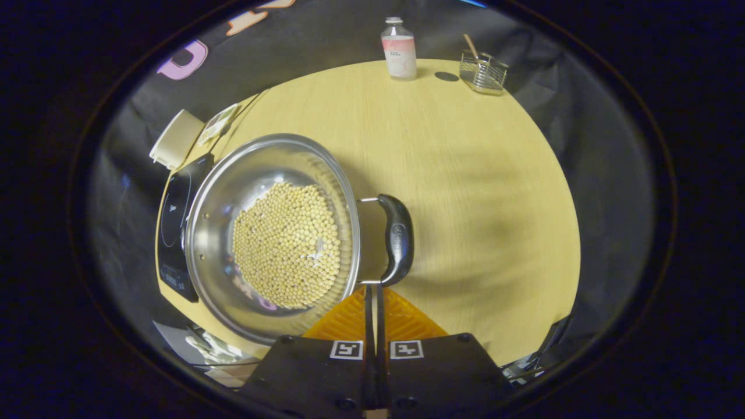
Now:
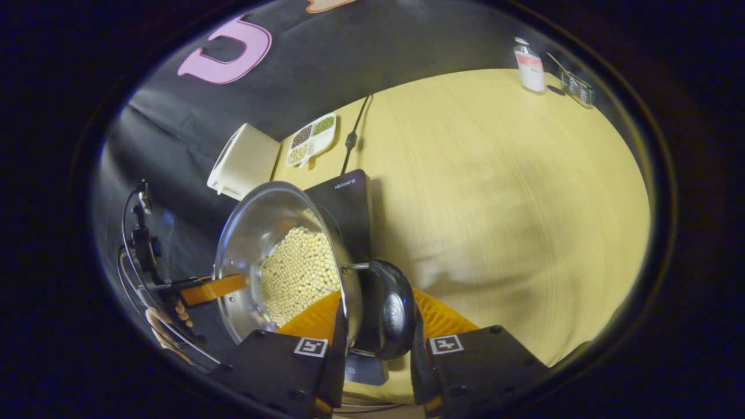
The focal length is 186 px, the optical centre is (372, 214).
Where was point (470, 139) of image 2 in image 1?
[282, 130]
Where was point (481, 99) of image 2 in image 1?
[328, 92]
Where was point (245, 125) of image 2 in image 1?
[182, 111]
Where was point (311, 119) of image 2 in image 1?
[226, 106]
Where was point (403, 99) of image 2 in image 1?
[279, 94]
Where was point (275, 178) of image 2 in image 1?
[192, 151]
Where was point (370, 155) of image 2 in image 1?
[232, 140]
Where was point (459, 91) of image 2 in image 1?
[321, 85]
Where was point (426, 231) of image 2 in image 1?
hidden
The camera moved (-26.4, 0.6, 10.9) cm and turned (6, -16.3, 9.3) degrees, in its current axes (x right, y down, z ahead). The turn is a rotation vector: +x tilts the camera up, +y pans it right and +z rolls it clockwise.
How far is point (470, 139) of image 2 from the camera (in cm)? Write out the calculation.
Match in image 1: (282, 130)
Lens distortion: too large to triangulate
Depth by eye ≈ 24.7 cm
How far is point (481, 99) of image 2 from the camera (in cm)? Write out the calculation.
Match in image 1: (328, 92)
Lens distortion: too large to triangulate
Depth by eye ≈ 25.8 cm
